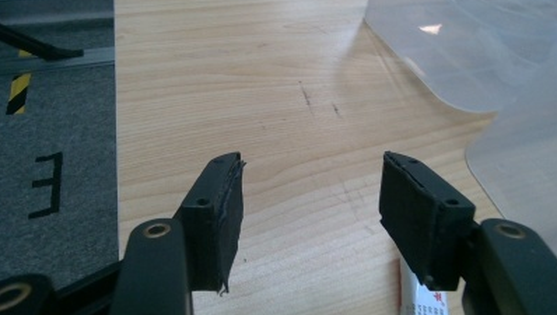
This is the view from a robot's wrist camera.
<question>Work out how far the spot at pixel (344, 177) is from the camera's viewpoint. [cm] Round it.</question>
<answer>22 centimetres</answer>
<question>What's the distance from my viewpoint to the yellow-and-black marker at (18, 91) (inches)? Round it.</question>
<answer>42 inches</answer>
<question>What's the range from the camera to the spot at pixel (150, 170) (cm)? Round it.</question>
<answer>21 centimetres</answer>
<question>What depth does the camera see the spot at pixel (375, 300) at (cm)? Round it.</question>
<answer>17 centimetres</answer>
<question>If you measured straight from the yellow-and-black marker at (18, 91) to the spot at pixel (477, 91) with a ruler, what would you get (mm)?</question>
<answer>1375 millimetres</answer>
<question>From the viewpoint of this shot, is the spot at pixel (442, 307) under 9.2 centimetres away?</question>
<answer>No</answer>
